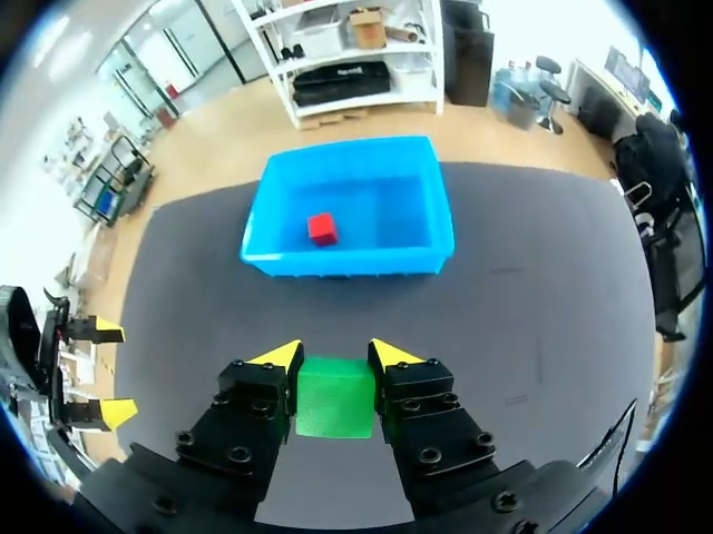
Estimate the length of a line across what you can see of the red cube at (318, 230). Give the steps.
Actual size ≈ 3.3 cm
Endpoints: (309, 233), (335, 226)
Size in the image = √((335 − 309)² + (233 − 226)²) = 27 px
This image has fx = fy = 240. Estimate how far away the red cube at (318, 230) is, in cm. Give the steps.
Distance = focal length × actual size / size in the image = 240 × 3.3 / 27 = 29.3 cm
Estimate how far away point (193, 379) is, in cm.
27.0
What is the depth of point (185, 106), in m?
2.52
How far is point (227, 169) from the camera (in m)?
1.60
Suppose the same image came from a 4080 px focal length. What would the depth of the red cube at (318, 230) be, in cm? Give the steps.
Distance = focal length × actual size / size in the image = 4080 × 3.3 / 27 = 498.7 cm
